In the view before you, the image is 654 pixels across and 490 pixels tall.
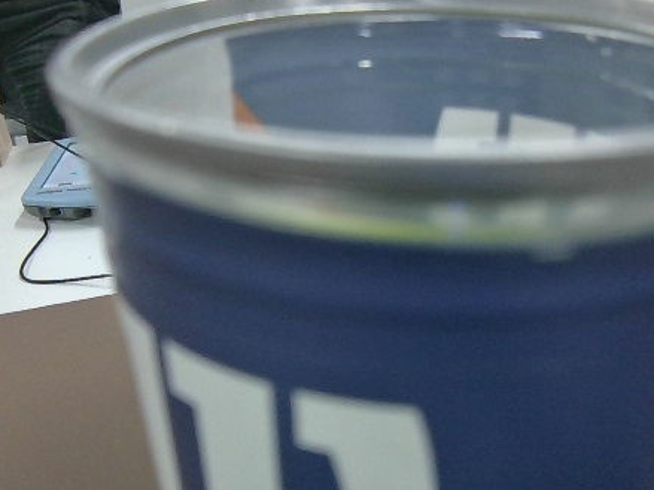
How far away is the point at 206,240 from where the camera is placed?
125 millimetres

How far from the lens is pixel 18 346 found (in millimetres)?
454

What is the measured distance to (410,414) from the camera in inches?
4.86

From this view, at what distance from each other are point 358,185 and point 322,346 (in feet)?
0.10

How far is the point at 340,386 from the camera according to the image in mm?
124

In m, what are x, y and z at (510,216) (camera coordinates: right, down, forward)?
(0.032, -0.005, 0.120)

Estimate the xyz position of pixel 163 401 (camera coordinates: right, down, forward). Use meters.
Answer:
(-0.037, 0.035, 0.157)

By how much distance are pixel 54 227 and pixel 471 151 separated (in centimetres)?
81.6

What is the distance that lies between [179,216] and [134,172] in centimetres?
1.3

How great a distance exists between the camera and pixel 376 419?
0.408 feet

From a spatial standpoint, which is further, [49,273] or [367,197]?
[49,273]

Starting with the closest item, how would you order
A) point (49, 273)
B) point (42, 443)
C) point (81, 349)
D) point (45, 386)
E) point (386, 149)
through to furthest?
point (386, 149), point (42, 443), point (45, 386), point (81, 349), point (49, 273)

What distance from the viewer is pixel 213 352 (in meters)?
0.13

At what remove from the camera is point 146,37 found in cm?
22.1

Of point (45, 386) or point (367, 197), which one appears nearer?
point (367, 197)

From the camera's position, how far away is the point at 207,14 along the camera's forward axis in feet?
0.77

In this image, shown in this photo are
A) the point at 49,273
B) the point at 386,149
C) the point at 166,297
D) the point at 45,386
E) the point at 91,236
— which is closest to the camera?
the point at 386,149

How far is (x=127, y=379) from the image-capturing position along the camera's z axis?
0.42 m

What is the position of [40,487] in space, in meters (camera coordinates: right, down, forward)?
(-0.143, 0.122, 0.348)

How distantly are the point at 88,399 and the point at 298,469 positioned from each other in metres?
0.30

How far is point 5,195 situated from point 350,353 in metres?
0.94

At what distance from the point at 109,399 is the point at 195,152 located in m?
0.32

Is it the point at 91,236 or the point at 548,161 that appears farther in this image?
the point at 91,236
